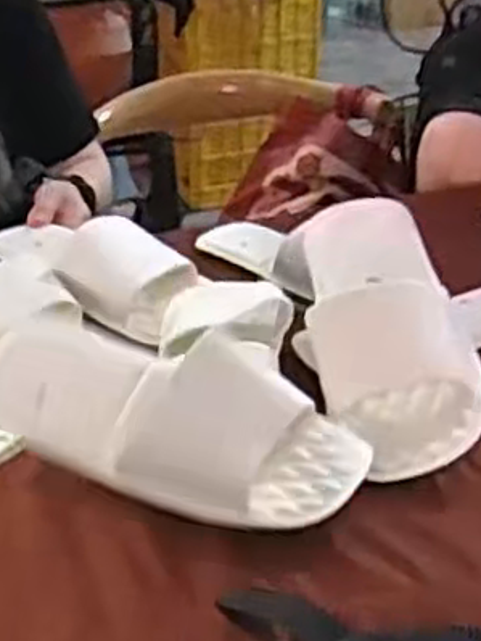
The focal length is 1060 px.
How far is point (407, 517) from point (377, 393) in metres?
0.11

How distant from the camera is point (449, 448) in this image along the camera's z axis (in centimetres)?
73.3

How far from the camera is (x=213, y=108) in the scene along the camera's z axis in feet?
5.40

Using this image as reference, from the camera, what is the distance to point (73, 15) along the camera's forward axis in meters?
2.31

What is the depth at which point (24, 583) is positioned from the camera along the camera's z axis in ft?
2.16

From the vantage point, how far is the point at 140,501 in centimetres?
71.7

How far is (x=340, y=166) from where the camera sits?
1687mm

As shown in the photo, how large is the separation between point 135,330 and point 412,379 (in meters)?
0.27

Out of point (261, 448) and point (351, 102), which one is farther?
point (351, 102)

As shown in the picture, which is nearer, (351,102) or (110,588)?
(110,588)

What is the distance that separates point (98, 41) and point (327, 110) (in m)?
0.84

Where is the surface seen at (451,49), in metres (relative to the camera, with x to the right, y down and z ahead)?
(0.278, -0.356, 1.470)

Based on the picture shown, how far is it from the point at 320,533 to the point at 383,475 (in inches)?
2.61

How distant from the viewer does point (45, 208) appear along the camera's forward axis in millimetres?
1115

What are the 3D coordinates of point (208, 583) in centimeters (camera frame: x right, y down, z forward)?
(-2.0, 16.5, 65.4)

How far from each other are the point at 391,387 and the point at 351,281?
11.8 cm

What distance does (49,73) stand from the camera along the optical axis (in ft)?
4.32

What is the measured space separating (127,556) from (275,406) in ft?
0.45

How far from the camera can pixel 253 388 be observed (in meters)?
0.65

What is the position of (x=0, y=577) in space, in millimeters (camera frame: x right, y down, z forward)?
(-154, 164, 662)
